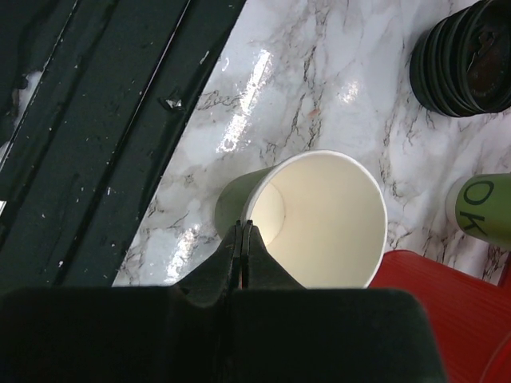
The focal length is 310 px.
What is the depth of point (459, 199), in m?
0.314
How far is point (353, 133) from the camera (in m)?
0.286
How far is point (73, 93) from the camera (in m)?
0.215
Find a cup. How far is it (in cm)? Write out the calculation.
Position in the image: (477, 203)
Opposite edges: (478, 175), (478, 238)
Span in the image = 238 - 175 = 63 px
Physical span ≈ 6.2 cm
Depth = focal length × physical span / span in the image = 310 × 6.2 / 63 = 30.5 cm
